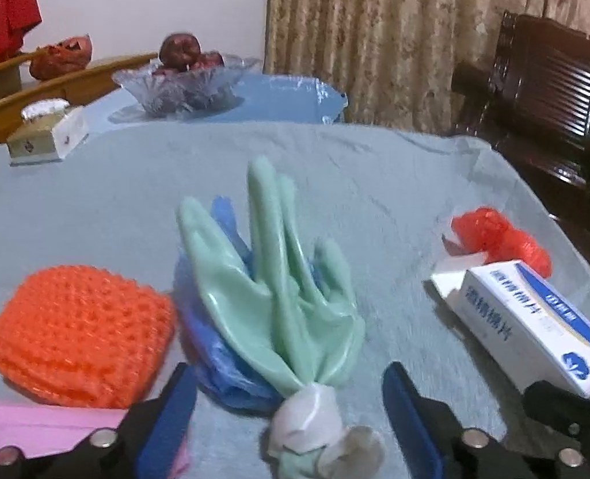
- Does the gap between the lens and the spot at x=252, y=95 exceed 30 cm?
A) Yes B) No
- A)
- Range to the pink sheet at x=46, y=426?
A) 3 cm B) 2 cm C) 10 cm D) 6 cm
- C)
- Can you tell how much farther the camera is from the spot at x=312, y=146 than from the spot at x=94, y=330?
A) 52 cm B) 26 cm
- B)
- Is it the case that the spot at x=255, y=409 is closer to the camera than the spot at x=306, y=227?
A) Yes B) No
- A)
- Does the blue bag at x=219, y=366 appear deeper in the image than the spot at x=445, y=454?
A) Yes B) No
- A)
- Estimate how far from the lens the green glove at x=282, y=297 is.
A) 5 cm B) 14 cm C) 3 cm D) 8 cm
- B)
